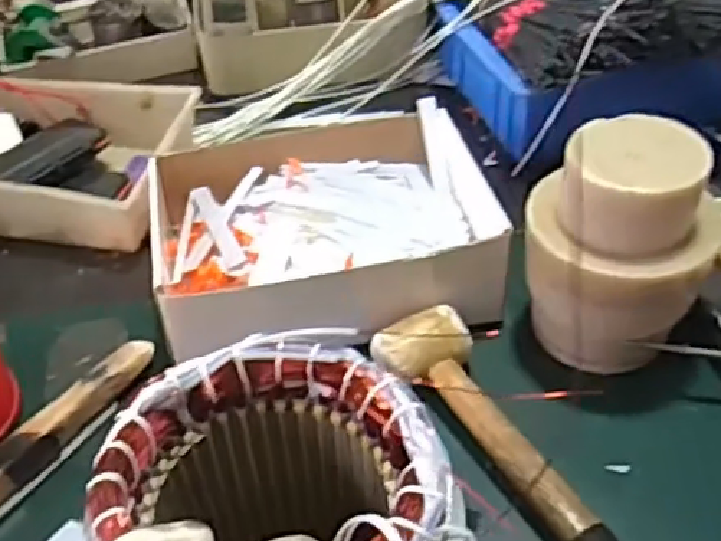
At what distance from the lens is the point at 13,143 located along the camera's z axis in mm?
787

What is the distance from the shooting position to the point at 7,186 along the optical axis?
2.305 ft

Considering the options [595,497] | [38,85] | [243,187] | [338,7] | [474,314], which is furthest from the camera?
[338,7]

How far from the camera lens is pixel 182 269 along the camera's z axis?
2.034 feet

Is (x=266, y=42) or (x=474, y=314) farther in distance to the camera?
(x=266, y=42)

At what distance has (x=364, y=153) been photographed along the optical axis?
71.8 cm

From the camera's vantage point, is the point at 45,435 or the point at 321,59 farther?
the point at 321,59

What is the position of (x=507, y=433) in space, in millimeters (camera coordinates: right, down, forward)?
(89, 100, 526)

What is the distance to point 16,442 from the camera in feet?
1.735

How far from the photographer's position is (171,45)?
914 mm

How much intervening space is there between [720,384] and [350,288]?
24.9 cm

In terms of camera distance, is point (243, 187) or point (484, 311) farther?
point (243, 187)

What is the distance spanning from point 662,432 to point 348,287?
0.722ft

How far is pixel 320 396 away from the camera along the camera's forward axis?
1.265ft

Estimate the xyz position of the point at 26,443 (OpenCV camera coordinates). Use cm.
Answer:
(-21.8, 11.3, 53.0)

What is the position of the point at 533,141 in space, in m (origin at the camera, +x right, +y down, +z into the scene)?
(0.143, -0.108, 0.736)

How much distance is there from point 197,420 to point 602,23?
0.498 m

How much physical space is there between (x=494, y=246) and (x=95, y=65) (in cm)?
52.3

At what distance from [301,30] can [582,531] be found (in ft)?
1.869

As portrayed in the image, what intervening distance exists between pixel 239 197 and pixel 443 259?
0.612ft

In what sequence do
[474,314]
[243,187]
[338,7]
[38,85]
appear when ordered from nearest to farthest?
1. [474,314]
2. [243,187]
3. [38,85]
4. [338,7]

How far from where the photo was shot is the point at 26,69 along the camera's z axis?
2.895ft

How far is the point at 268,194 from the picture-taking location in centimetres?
66.9
